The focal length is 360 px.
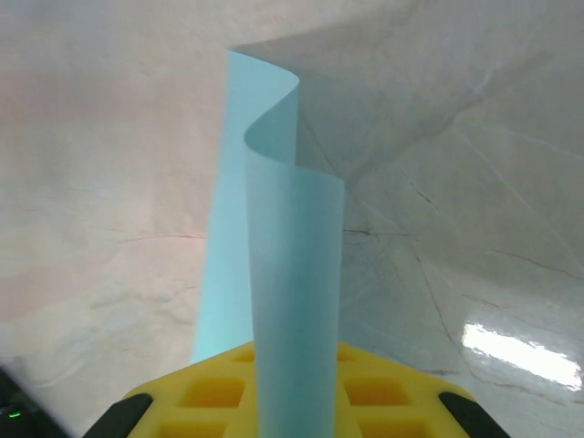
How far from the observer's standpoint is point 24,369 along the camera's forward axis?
0.40m

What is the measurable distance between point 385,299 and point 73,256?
0.762ft

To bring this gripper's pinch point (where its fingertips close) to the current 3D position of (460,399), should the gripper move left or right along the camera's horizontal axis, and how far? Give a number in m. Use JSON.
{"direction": "right", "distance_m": 0.028}

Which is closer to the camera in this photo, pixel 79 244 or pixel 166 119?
pixel 166 119

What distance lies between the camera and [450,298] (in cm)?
11.4

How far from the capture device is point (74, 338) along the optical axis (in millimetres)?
295

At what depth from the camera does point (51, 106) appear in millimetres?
225

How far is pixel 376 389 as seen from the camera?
0.230ft

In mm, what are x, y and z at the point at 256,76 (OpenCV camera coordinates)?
(-12, -54, 134)

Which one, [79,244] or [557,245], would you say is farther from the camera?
[79,244]

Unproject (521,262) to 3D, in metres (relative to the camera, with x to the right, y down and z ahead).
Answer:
(0.066, 0.012, 0.100)

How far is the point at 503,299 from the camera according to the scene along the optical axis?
4.15 inches

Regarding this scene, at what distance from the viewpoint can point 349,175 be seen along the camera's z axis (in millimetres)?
123

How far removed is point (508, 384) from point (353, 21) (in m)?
0.12

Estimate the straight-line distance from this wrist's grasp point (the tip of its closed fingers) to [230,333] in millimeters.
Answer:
95

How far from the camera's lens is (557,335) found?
10.0 cm

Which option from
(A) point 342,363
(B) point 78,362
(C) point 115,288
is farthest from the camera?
(B) point 78,362

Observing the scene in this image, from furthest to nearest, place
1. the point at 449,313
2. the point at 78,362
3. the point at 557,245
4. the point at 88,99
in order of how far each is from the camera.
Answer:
the point at 78,362, the point at 88,99, the point at 449,313, the point at 557,245

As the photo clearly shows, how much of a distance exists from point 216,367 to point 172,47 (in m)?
0.14

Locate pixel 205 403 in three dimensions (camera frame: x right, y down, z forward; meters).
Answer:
(-0.016, 0.036, 0.070)

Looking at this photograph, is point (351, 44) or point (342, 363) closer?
point (342, 363)

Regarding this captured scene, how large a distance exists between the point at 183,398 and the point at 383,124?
93 millimetres

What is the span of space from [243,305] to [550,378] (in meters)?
0.12

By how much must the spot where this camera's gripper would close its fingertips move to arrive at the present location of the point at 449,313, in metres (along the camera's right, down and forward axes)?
(0.051, -0.005, 0.023)

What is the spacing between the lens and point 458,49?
0.316 feet

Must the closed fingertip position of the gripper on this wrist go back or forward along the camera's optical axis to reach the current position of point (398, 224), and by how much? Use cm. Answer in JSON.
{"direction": "forward", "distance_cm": 2.5}

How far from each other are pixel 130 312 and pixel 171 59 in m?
0.16
